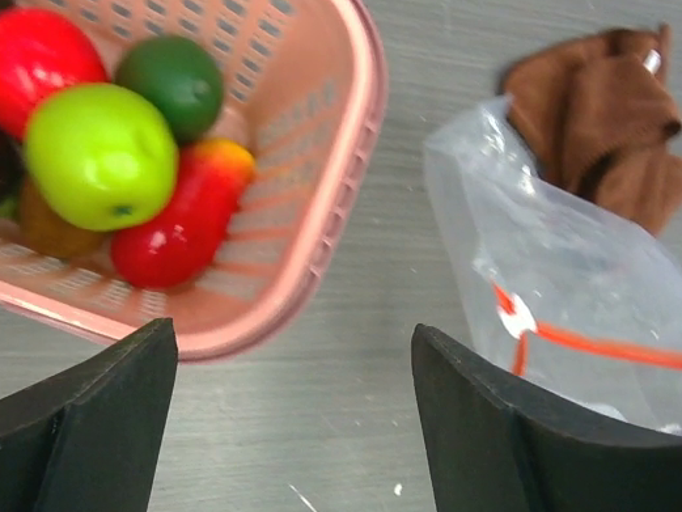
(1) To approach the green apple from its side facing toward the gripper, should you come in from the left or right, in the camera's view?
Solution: Right.
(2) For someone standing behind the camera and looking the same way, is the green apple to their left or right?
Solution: Left.
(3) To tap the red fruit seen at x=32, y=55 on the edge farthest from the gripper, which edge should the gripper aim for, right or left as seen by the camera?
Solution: Left.
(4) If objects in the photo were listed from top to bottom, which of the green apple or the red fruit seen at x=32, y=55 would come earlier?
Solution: The red fruit.
